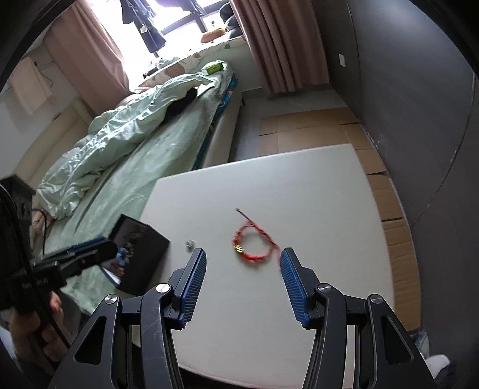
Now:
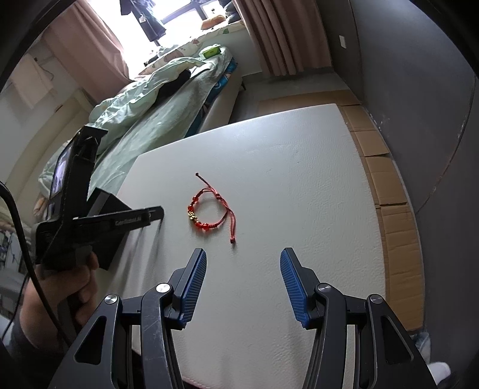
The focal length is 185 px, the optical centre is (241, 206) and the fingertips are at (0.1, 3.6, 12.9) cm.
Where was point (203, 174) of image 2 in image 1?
[243, 209]
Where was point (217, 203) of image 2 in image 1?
[261, 237]
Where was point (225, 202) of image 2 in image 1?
[268, 236]
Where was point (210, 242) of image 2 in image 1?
[259, 271]
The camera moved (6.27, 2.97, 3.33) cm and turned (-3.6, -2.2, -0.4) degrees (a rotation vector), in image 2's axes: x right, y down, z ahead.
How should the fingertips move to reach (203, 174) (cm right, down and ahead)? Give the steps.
Same point in image 1: (243, 209)
Lens distortion: small
With the camera's turn undone = (243, 209) rotated by (3.6, 2.2, 0.4) degrees = (250, 197)
Disparity in x = 250 - 203 = 47 px
Pixels from centre = 250 - 241 = 9 px
Depth = (focal length · move right - pixels from centre · move ahead) / disparity = (185 · 6.27 - 9 · 3.33) / 47 = (1159.95 - 29.97) / 47 = 1129.98 / 47 = 24.0 cm
Right of the camera ≈ -5.1 cm
Down from the camera ≈ -4.2 cm
Offset = (right, down, depth) - fingertips = (-5.1, -4.2, 24.0) - (0.1, 3.6, 12.9) = (-5.2, -7.8, 11.1) cm
Between the fingers? no
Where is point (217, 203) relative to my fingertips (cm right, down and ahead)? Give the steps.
Same point in image 1: (261, 237)
Lens distortion: small
With the camera's turn undone = (261, 237) rotated by (3.6, 2.2, 0.4) degrees = (268, 225)
Disparity in x = 268 - 217 = 51 px
Pixels from centre = 268 - 241 = 27 px
Depth = (focal length · move right - pixels from centre · move ahead) / disparity = (185 · 6.27 - 27 · 3.33) / 51 = (1159.95 - 89.91) / 51 = 1070.04 / 51 = 21.0 cm
Right of the camera = (x - centre x) · depth / focal length = (217 - 241) · 21.0 / 185 = -2.7 cm
Down from the camera = (y - centre y) · depth / focal length = (203 - 206) · 21.0 / 185 = -0.3 cm
Offset = (right, down, depth) - fingertips = (-2.7, -0.3, 21.0) - (0.1, 3.6, 12.9) = (-2.8, -3.9, 8.1) cm
Between the fingers? no
